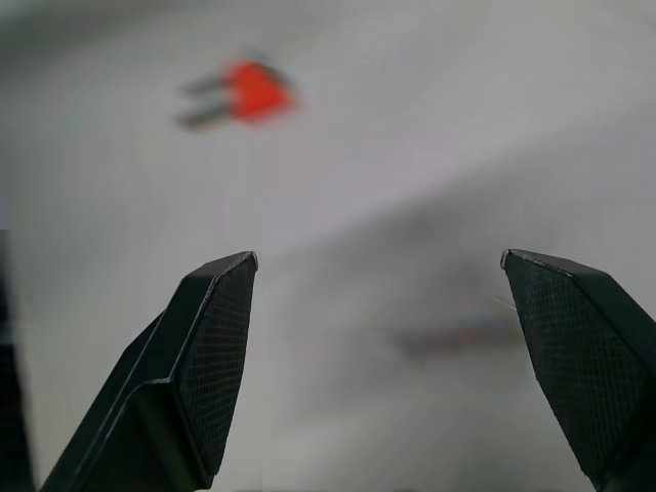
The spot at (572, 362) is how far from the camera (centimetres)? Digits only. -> 7.4
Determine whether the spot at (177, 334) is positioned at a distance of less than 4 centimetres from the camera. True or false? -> False
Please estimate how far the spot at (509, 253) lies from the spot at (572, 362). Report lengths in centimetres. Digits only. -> 3.5
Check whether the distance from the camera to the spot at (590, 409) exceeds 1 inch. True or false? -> True
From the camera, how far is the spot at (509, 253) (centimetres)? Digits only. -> 10.3
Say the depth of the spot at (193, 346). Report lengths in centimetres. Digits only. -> 6.3
